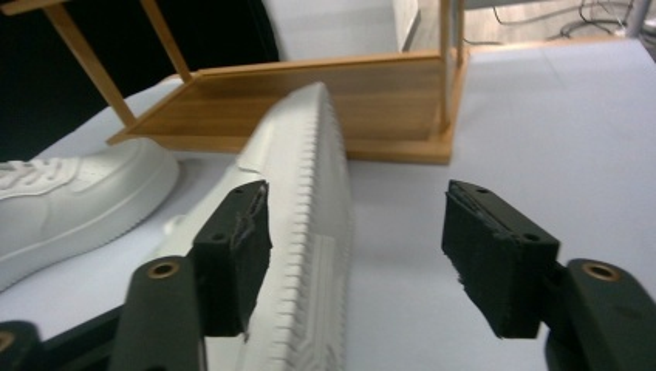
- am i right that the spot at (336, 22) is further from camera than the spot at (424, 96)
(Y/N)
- Y
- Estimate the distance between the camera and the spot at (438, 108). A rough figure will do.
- 35 cm
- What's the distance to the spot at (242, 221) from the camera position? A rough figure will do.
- 8 cm
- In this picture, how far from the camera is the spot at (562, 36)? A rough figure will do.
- 176 cm
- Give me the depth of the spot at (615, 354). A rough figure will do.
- 5 cm
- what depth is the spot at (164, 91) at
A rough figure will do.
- 59 cm
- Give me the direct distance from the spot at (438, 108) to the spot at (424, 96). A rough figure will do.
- 4 cm
